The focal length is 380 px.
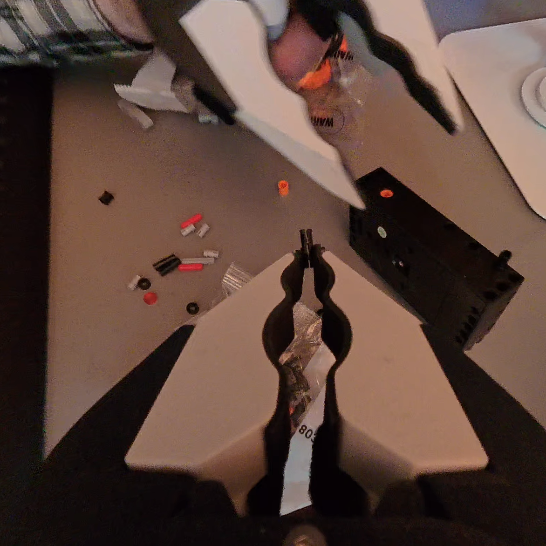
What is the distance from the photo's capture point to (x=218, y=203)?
0.29m

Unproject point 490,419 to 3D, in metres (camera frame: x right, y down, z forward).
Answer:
(0.042, 0.028, 0.066)

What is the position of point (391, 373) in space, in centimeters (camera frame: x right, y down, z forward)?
(2.6, 2.2, 7.8)

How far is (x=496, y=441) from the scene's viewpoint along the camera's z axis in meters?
0.06

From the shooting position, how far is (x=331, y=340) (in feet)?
0.35

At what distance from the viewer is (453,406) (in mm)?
69

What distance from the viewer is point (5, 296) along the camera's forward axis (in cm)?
24.6

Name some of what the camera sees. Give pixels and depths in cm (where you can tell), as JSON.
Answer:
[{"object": "small black pin", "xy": [306, 241]}, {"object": "grey table", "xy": [133, 152], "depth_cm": 31.5}]

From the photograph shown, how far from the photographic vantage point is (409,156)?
297 mm

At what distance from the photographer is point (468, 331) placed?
7.41 inches

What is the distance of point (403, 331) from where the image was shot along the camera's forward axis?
0.294 feet
